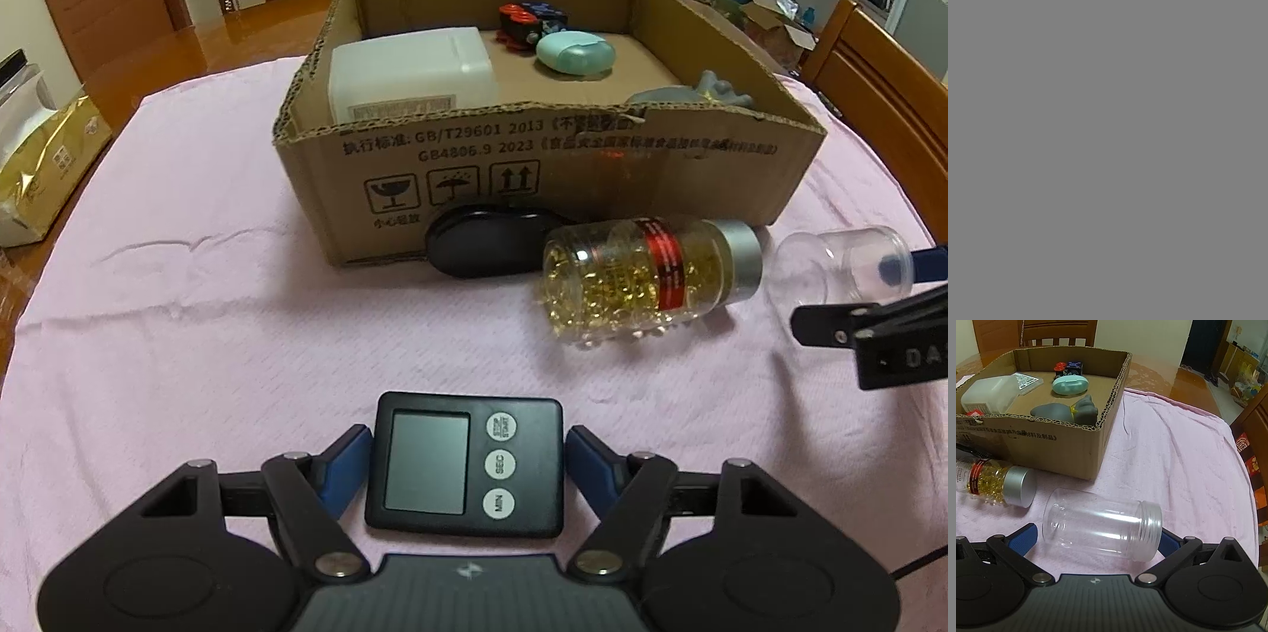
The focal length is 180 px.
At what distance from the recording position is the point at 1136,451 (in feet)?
0.762

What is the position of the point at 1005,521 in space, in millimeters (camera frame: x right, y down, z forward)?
(-112, 48, 161)

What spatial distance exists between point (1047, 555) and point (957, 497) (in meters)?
0.145

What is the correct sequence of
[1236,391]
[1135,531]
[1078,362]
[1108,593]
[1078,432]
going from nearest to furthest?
[1108,593]
[1135,531]
[1078,432]
[1078,362]
[1236,391]

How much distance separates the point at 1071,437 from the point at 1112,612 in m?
0.130

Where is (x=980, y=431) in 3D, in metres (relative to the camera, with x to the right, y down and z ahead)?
(-0.140, -0.050, 0.151)

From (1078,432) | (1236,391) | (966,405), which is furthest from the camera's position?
(1236,391)

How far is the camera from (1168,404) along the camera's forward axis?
0.310m

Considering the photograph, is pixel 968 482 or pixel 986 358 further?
pixel 986 358

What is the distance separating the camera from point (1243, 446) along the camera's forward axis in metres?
0.394

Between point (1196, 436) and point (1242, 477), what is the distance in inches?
4.13

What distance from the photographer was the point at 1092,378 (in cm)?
31.3

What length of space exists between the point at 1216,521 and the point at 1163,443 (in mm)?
129

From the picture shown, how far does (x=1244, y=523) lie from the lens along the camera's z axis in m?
0.193

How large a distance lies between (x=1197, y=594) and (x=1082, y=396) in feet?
0.958

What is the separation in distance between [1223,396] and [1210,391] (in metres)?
2.663

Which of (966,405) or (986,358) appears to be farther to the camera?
(986,358)

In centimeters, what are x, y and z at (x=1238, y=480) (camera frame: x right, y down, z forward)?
(20.2, 0.4, 23.2)

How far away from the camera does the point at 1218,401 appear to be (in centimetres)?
212.7

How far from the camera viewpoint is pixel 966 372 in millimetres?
372

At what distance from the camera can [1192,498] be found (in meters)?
0.202

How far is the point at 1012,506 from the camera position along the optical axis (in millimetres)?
171

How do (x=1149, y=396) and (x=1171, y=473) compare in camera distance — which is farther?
(x=1149, y=396)
